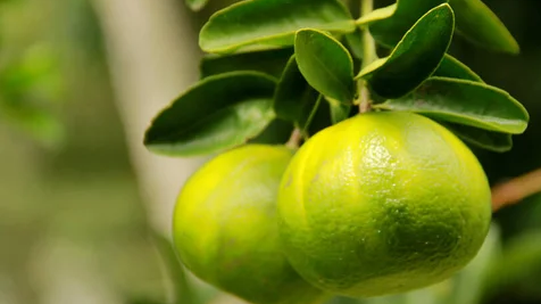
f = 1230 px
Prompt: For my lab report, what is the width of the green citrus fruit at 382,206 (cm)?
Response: 5.7 cm.

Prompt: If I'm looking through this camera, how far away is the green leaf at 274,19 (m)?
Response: 0.369 m.

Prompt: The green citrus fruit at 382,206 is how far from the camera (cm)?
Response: 33.0 cm.

